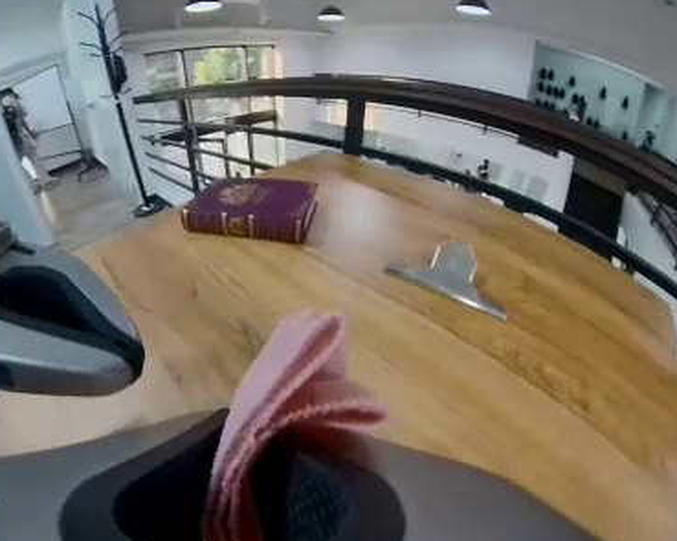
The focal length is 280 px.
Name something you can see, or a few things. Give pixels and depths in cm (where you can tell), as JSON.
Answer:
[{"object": "folded pink cloth", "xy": [279, 404]}, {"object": "metal clip", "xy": [450, 276], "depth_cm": 40.4}, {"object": "dark red book", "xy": [252, 208], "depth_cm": 43.9}]

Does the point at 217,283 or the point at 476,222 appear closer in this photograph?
the point at 217,283

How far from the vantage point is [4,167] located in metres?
0.98

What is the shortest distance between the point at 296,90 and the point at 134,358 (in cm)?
113.1

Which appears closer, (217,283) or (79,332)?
(79,332)

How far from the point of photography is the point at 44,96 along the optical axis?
197.7 centimetres

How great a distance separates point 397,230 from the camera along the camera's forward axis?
0.52m

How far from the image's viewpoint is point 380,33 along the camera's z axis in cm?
488.8

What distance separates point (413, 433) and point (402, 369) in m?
0.07

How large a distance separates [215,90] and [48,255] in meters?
1.52

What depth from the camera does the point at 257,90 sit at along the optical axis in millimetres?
1075

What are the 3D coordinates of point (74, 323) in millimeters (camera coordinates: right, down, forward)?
(-140, 30, 104)

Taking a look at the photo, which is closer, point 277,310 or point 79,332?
point 79,332

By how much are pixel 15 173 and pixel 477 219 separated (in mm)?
2691

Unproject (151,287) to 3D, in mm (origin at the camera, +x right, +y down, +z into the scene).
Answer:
(-260, 23, 330)

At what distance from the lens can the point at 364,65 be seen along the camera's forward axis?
5441 mm

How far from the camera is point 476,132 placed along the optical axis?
4.80 m

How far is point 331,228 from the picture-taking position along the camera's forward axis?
498 millimetres
